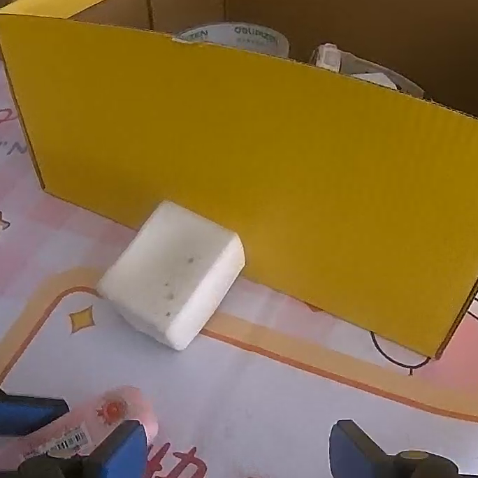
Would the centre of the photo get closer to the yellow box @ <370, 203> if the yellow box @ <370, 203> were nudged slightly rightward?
no
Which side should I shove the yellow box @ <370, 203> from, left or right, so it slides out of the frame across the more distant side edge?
right
